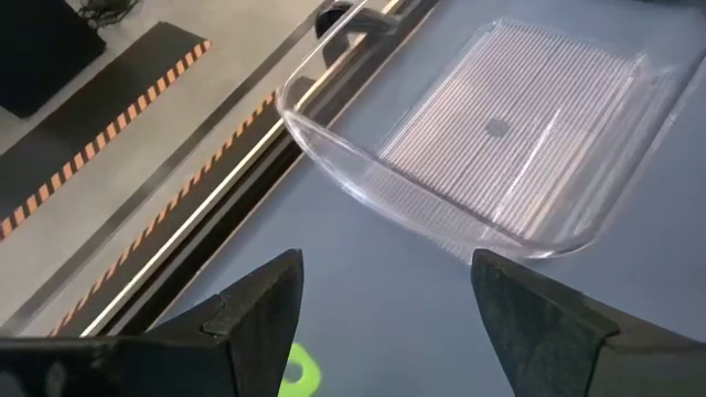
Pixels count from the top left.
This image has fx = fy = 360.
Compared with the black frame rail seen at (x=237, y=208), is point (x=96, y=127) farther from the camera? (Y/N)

Y

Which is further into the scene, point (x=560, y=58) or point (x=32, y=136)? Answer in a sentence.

Point (x=32, y=136) is deeper.

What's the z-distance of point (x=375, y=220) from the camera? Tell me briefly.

Roughly 23.7 cm.

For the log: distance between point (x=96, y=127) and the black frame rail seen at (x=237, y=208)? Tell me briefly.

approx 196.5 cm

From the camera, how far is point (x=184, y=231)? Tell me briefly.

Somewhere near 24.9 cm.

